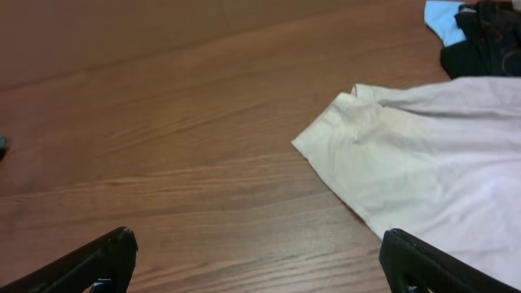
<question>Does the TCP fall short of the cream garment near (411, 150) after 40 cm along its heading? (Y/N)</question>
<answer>N</answer>
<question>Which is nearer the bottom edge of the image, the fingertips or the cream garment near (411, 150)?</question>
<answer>The fingertips are closer to the bottom edge than the cream garment near (411, 150).</answer>
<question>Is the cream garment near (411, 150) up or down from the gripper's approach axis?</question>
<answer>It's down.</answer>
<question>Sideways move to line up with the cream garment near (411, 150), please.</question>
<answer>Estimate: 22.0 cm right.</answer>
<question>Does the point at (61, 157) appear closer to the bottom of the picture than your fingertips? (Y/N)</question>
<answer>N.</answer>
